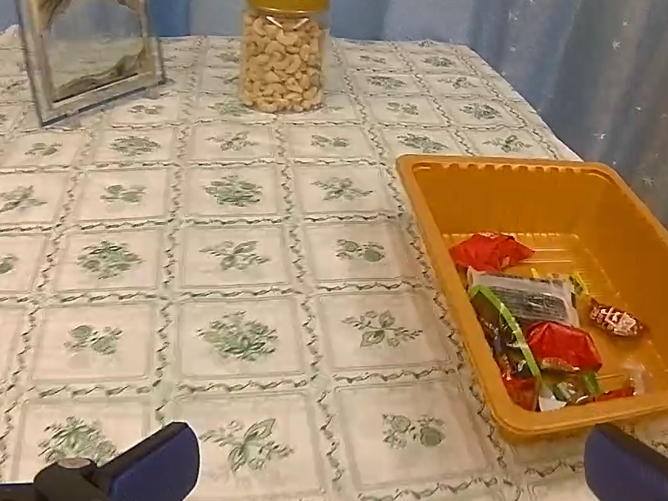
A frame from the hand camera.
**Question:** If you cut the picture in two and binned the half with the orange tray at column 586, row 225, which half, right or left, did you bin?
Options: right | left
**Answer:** right

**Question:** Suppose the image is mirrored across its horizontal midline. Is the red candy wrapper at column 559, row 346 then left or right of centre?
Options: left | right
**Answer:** right

